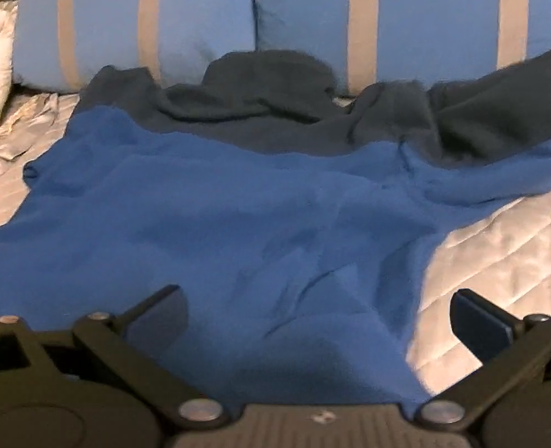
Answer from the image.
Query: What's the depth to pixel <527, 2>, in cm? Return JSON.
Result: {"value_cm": 42.2}
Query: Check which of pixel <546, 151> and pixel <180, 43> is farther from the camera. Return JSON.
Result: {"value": "pixel <180, 43>"}
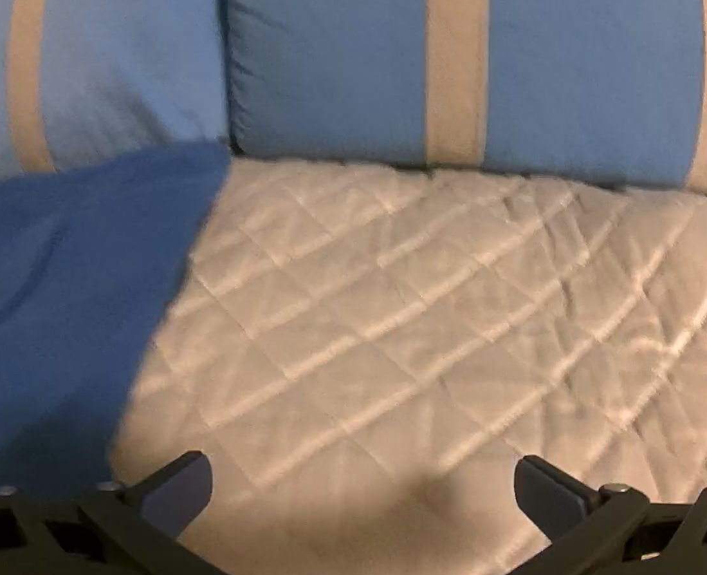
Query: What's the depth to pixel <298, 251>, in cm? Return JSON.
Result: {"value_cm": 28.6}
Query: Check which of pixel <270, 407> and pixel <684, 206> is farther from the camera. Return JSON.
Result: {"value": "pixel <684, 206>"}
